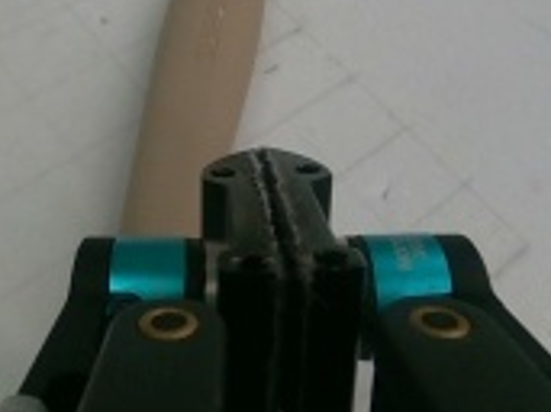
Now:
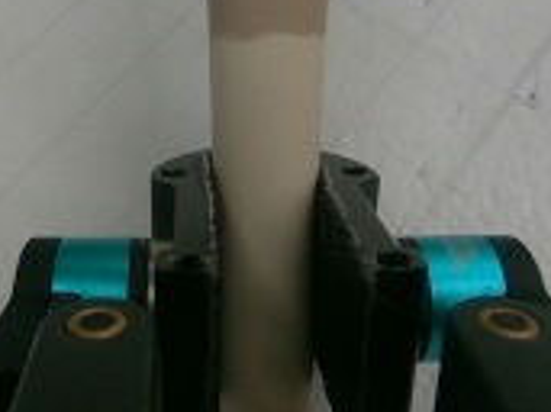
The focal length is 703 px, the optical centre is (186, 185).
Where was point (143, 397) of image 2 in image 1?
on the gripper
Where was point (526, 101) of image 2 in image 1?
hidden
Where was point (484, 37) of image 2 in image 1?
hidden
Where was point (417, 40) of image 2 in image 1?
hidden
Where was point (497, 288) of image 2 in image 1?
on the gripper
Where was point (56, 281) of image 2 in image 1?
on the gripper
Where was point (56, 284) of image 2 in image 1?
on the gripper
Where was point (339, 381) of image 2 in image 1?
on the gripper
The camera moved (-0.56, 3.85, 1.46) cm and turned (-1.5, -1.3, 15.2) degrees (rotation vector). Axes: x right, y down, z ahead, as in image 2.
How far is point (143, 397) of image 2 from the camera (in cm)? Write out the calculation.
In image 1: it moves with the camera, so can't triangulate
Depth: about 5.8 cm
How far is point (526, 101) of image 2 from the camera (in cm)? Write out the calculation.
In image 1: hidden, so can't triangulate
Depth: about 12.7 cm
